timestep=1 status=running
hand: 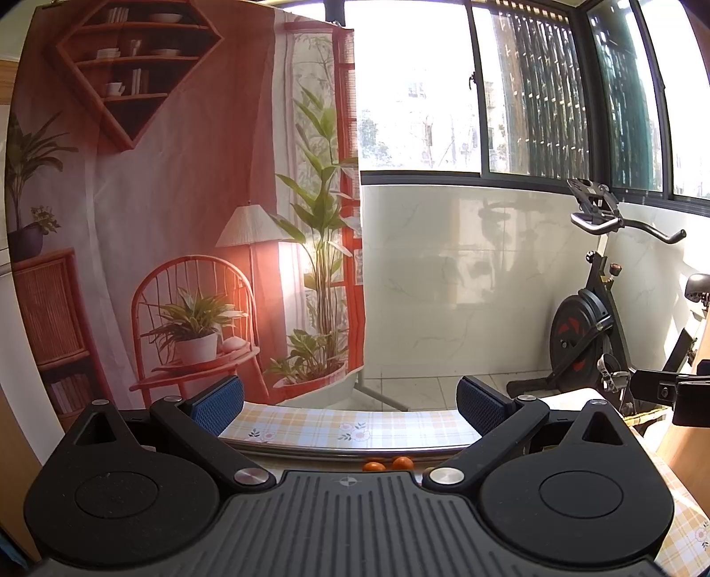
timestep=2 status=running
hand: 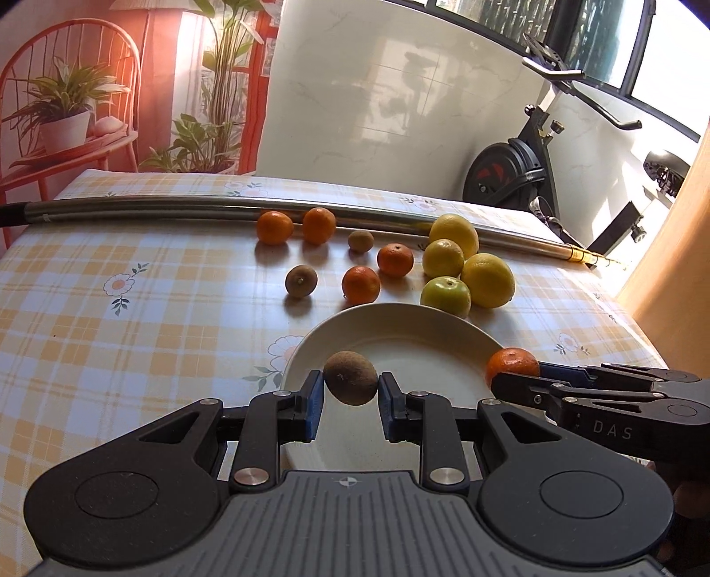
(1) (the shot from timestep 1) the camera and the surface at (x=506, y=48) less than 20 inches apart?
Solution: no
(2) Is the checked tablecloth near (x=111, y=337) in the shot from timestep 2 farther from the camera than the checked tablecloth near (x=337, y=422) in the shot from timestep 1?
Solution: no
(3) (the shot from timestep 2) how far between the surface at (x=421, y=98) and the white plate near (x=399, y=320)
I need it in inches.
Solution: 54.9
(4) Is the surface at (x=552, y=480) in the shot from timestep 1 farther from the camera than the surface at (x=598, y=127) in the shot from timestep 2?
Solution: no
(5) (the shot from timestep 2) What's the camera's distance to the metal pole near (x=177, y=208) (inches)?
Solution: 13.0
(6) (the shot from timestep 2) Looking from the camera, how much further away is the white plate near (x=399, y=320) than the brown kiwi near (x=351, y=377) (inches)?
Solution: 5.1
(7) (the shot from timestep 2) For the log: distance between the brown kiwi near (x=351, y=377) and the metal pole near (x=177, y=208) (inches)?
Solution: 11.9
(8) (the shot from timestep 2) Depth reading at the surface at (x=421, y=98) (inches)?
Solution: 50.3
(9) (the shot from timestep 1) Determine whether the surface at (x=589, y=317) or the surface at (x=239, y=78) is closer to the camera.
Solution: surface at (x=239, y=78)
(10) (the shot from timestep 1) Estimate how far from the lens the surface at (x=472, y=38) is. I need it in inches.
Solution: 49.8
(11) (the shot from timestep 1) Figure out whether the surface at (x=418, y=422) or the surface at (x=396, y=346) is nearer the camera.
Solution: surface at (x=418, y=422)
